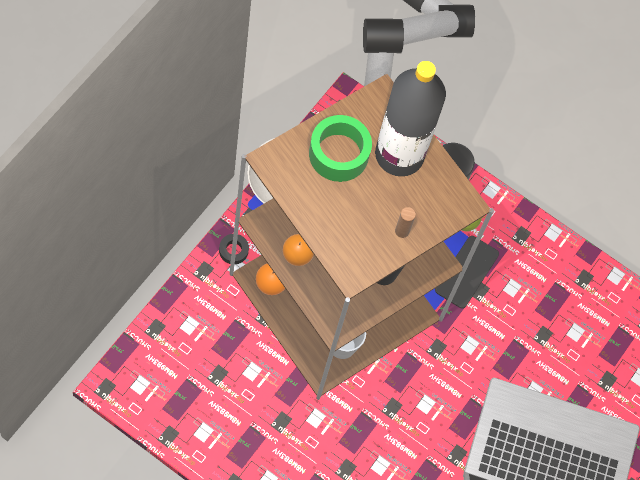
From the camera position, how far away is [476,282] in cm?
340.0

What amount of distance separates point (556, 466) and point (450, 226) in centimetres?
68.5

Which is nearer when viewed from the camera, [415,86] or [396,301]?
[415,86]

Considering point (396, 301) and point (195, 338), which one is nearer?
point (396, 301)

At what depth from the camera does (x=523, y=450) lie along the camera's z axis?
3.27 meters

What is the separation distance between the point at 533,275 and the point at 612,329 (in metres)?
0.20

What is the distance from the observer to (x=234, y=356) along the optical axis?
3.30m

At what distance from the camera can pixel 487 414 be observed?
3289 mm

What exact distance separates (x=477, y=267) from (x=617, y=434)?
17.52 inches

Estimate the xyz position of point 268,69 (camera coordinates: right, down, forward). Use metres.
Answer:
(-0.144, -0.477, 4.592)

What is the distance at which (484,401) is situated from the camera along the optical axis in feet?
10.83

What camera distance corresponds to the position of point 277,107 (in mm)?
4549

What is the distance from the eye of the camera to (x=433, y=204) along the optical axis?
111.92 inches

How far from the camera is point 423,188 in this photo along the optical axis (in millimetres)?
2853

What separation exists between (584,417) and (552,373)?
112 mm

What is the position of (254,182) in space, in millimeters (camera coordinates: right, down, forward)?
(-136, -120, 3416)

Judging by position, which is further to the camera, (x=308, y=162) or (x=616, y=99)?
(x=616, y=99)
